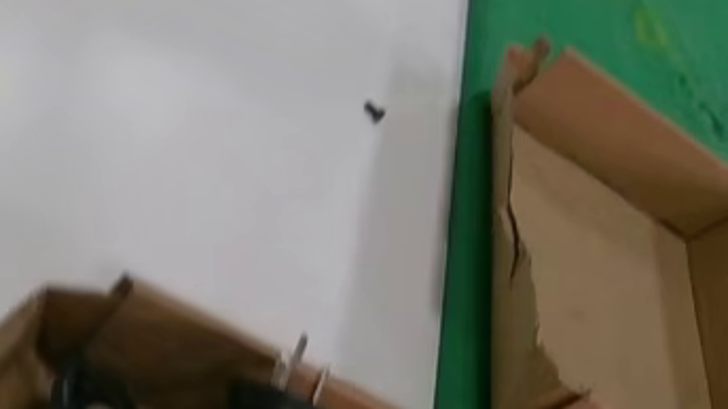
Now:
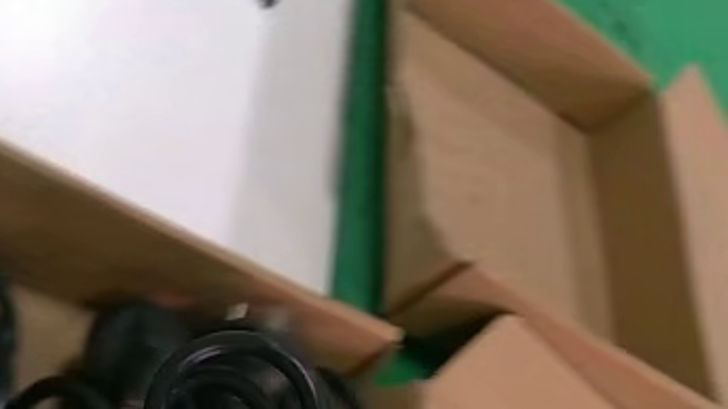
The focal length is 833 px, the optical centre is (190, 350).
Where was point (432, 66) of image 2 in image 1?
[536, 179]
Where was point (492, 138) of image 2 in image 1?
[592, 248]
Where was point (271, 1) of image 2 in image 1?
[379, 115]
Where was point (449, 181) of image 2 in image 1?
[551, 293]
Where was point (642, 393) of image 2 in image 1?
out of view
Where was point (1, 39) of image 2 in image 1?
[128, 162]
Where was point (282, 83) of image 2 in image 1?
[389, 198]
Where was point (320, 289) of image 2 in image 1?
[426, 406]
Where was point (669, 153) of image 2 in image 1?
out of view
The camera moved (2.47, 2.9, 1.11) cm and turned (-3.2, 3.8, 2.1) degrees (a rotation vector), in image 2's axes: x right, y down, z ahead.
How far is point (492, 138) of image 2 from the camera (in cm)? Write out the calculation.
Match in image 1: (592, 248)
Lens distortion: small
Corrected for the turn = (592, 248) rotated by (3.2, -3.8, -2.1) degrees = (524, 191)
Shift in y = 191 - 138 = 53 px
Pixels from centre = 191 - 350 = -159 px
Depth = (focal length * move down - pixels from centre * move ahead) / shift = (833 * 2.9 - (-159) * 1.11) / 53 = (2415.7 - (-176.49)) / 53 = 2592.19 / 53 = 48.9 cm
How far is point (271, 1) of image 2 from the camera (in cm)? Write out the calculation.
Match in image 1: (379, 115)
Lens distortion: small
Corrected for the turn = (379, 115) rotated by (3.2, -3.8, -2.1) degrees = (315, 61)
Shift in y = 61 - 1 = 60 px
Pixels from centre = 61 - 350 = -289 px
Depth = (focal length * move down - pixels from centre * move ahead) / shift = (833 * 2.9 - (-289) * 1.11) / 60 = (2415.7 - (-320.79)) / 60 = 2736.49 / 60 = 45.6 cm
